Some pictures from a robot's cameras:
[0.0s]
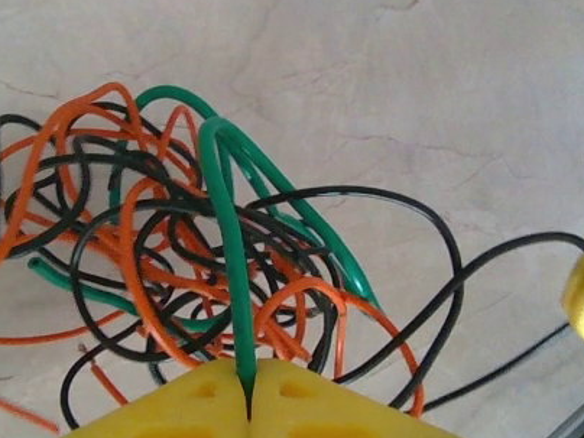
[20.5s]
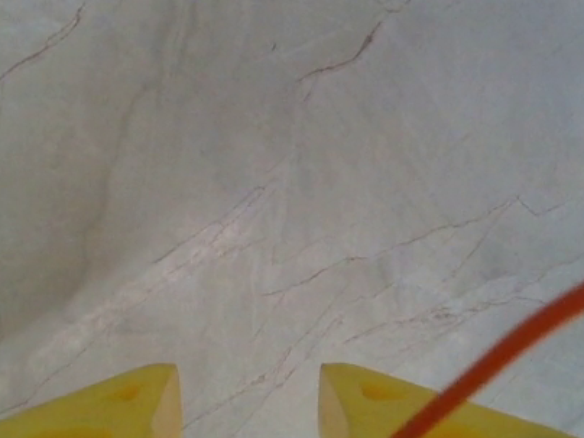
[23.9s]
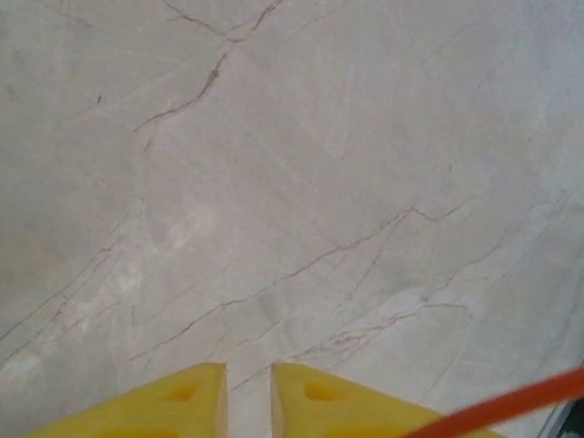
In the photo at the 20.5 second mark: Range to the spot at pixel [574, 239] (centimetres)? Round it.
23 centimetres.
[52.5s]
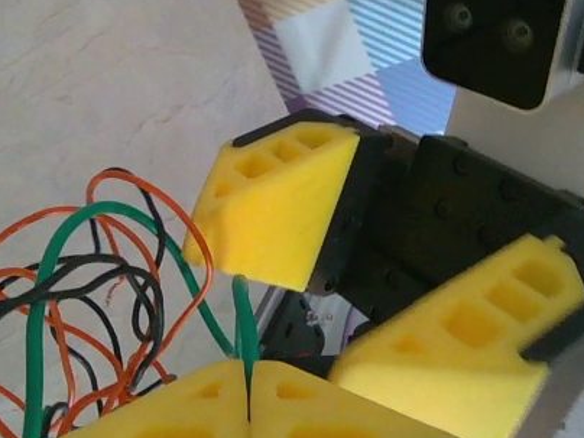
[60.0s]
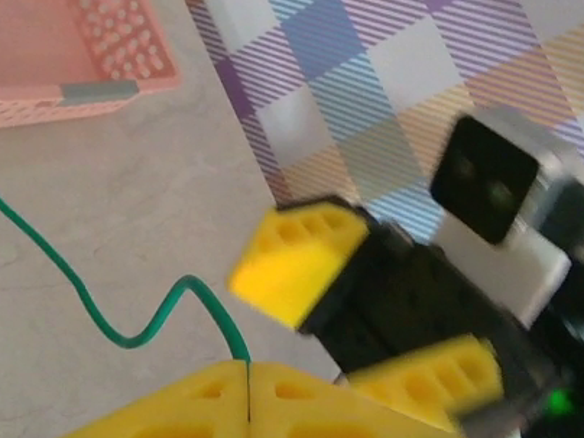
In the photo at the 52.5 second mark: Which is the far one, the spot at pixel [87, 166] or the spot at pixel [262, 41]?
The spot at pixel [262, 41] is the farther one.
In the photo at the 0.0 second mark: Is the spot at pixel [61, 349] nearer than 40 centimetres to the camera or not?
yes
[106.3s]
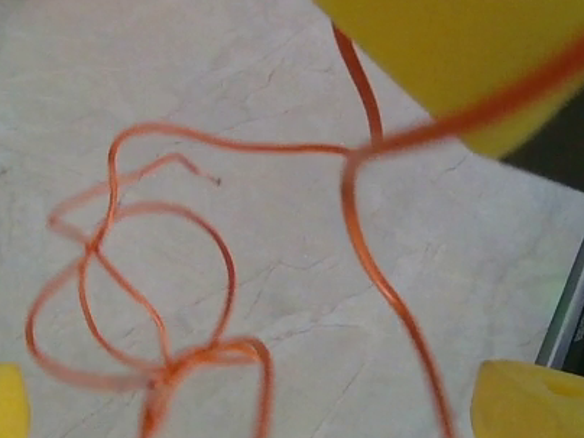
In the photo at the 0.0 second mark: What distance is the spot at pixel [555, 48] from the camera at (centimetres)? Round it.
Somewhere near 29 centimetres.
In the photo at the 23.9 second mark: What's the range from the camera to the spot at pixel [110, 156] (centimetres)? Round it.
Roughly 12 centimetres.
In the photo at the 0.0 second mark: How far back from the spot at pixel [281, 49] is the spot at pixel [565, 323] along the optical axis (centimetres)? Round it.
Around 14 centimetres, I think.
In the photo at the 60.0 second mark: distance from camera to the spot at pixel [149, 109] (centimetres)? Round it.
About 57 centimetres.
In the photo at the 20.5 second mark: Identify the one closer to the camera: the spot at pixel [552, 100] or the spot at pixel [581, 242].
The spot at pixel [552, 100] is closer to the camera.
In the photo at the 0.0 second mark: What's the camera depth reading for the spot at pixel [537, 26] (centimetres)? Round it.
Depth: 28 centimetres.
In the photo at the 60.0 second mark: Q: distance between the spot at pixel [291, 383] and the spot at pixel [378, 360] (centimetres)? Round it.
It's about 17 centimetres.
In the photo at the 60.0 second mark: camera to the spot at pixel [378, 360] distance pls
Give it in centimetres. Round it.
Estimated at 24 centimetres.
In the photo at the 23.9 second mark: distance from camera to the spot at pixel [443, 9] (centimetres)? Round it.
About 19 centimetres from the camera.
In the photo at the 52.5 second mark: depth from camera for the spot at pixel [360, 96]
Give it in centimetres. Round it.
Around 63 centimetres.
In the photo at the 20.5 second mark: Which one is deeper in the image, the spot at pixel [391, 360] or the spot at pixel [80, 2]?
The spot at pixel [391, 360] lies farther out.
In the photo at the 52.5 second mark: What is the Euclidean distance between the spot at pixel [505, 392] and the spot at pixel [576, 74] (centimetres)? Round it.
Roughly 9 centimetres in a straight line.
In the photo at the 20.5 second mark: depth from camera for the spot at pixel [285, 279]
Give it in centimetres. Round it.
That's 14 centimetres.
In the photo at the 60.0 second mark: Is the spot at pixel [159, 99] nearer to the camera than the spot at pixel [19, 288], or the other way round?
the spot at pixel [19, 288]
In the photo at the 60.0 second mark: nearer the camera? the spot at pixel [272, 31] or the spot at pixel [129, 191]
I'd say the spot at pixel [129, 191].
